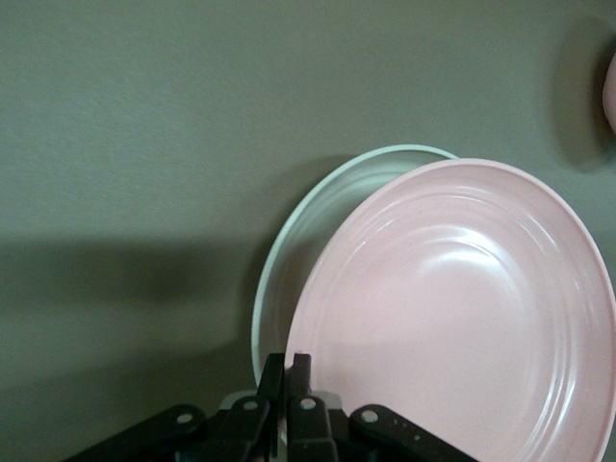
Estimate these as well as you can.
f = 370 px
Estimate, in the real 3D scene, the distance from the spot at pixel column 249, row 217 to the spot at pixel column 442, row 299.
10.5 centimetres
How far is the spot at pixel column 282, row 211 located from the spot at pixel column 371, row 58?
10.8 centimetres
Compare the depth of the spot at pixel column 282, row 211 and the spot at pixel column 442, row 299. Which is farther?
The spot at pixel column 282, row 211
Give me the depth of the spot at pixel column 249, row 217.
19.6 centimetres
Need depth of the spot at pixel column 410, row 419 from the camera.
17.3 centimetres
